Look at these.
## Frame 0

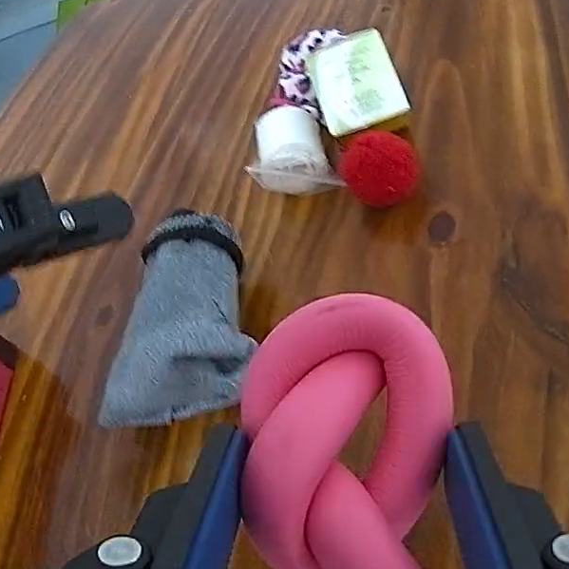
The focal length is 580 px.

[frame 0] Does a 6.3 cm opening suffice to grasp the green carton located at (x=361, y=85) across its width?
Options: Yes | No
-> Yes
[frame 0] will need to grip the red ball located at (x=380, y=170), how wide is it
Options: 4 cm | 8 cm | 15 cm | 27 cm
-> 4 cm
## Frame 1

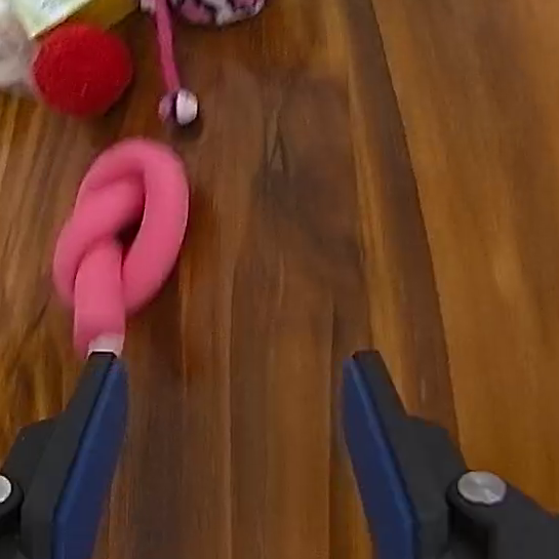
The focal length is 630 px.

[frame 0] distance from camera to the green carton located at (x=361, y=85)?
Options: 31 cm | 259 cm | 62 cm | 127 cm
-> 31 cm
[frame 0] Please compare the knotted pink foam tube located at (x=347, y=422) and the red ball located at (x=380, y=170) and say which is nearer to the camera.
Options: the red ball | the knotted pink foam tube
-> the knotted pink foam tube
